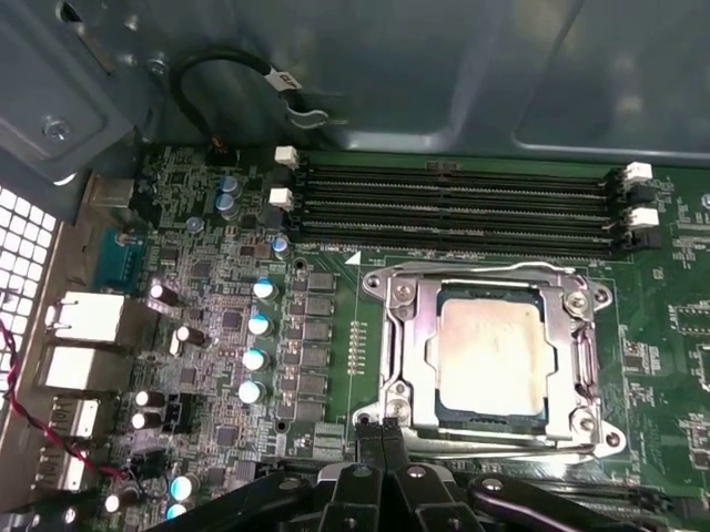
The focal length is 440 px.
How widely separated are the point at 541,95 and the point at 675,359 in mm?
116

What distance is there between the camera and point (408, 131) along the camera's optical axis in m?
0.196

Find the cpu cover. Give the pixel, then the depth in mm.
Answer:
(405, 345), 173 mm

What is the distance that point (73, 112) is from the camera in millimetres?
135

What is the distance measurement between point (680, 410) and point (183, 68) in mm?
224

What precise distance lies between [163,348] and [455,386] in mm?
119

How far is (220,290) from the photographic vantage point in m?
0.188

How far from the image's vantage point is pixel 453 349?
0.170m

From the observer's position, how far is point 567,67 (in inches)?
5.89

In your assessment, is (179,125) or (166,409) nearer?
(166,409)

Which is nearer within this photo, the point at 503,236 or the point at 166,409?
the point at 166,409

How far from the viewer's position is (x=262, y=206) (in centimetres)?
19.9

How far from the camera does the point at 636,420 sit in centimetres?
16.7

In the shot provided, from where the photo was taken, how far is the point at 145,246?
0.640ft

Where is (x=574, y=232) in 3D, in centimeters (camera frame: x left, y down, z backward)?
(-9.4, -1.6, -18.6)

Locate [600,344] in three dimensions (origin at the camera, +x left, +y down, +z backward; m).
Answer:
(-0.100, 0.030, -0.176)

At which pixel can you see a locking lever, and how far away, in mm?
(499, 444), 164 mm

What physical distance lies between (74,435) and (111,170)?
0.344 feet

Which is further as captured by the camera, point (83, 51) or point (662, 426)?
point (662, 426)
